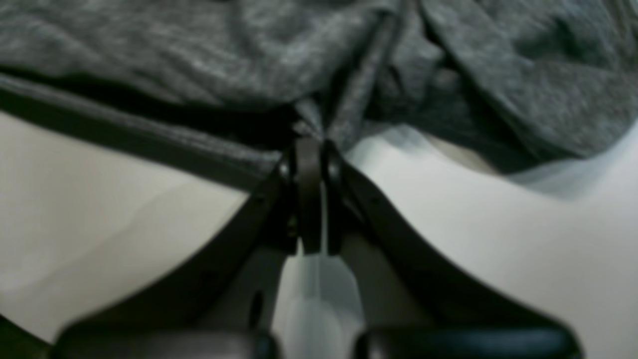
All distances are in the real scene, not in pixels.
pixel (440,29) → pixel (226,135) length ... 10.1cm
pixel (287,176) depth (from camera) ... 9.5cm
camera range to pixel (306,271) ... 12.2cm
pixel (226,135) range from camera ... 12.3cm
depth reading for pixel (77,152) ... 12.5cm
